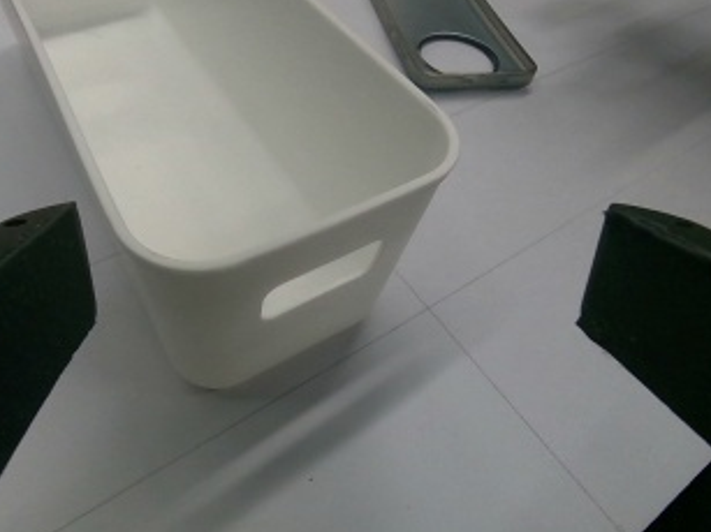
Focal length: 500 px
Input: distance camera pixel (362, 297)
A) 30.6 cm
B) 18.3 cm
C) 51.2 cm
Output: B) 18.3 cm
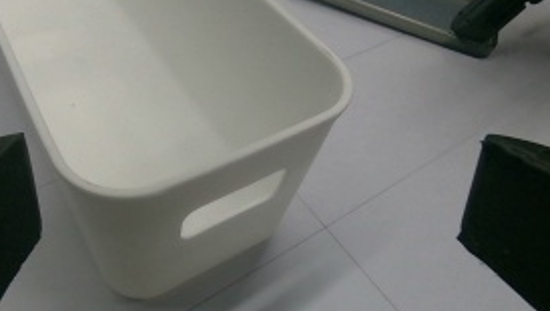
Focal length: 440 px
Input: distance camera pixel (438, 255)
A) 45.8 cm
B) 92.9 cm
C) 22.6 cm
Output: C) 22.6 cm
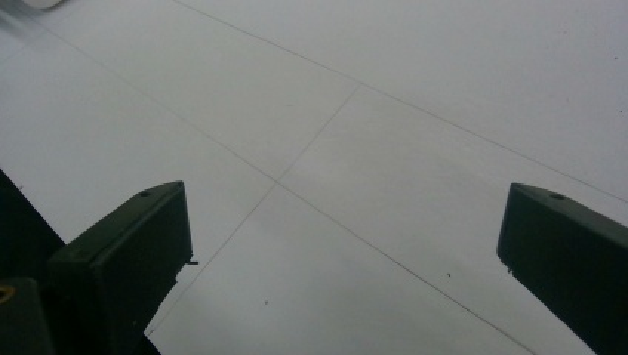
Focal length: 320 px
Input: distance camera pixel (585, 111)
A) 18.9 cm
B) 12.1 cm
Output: A) 18.9 cm
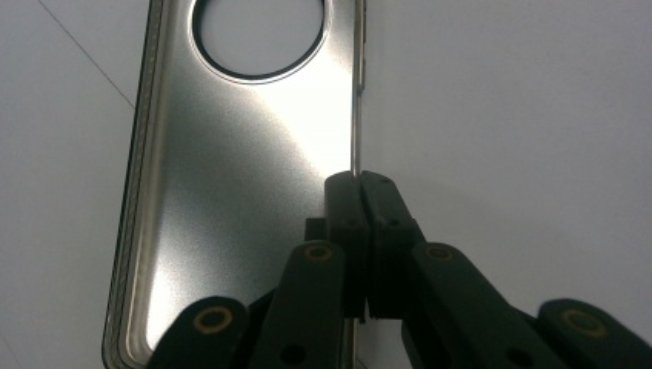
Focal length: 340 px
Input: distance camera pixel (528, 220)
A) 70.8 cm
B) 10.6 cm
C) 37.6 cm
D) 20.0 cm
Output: B) 10.6 cm
